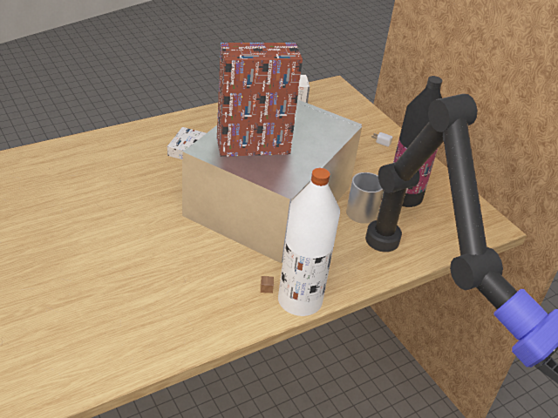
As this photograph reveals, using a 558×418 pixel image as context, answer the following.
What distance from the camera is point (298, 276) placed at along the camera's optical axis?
1.29 meters

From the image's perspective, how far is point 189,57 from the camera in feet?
12.77

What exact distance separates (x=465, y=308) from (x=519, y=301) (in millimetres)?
1046

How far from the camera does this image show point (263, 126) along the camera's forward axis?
1.40m

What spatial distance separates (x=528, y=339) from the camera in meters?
1.08

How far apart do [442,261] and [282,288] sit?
381mm

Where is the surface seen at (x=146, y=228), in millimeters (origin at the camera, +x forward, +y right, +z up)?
(1502, -282, -42)

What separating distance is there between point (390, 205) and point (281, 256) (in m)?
0.24

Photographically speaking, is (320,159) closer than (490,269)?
No

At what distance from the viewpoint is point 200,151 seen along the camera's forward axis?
1437 millimetres

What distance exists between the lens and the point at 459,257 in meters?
1.14

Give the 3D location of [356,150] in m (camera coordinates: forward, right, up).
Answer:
(1.598, 0.174, 0.133)

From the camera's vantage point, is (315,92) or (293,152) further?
(315,92)

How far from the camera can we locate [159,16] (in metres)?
4.24

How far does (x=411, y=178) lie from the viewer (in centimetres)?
140.4

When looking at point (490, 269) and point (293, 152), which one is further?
point (293, 152)

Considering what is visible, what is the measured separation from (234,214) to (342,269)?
24.8cm
